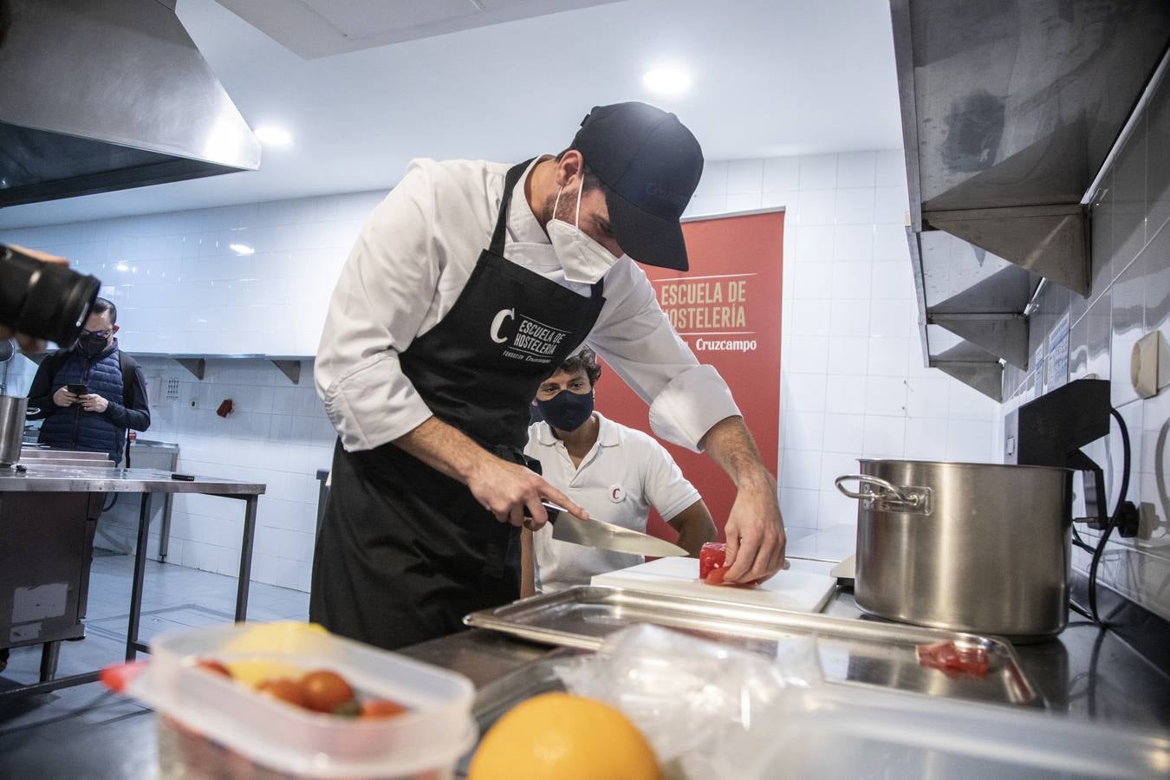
Question: Find the real distance, not the image one, between the stainless steel gastronorm tray near (763, 638) and the kitchen knife near (606, 535). I need it in mm. No need to be exact. Use a full sentence.
Answer: The 3D distance between the stainless steel gastronorm tray near (763, 638) and the kitchen knife near (606, 535) comes to 342 mm.

Question: Which is further off, the stainless steel gastronorm tray near (763, 638) or the kitchen knife near (606, 535)? Use a full sentence.
Answer: Between the stainless steel gastronorm tray near (763, 638) and the kitchen knife near (606, 535), the one lying at greater depth is the kitchen knife.

Question: Along whichever side is longest, how long is the stainless steel gastronorm tray near (763, 638), in mm? No need to be exact. Use a full sentence.
Answer: Measured end to end, the stainless steel gastronorm tray near (763, 638) is approximately 536 mm.

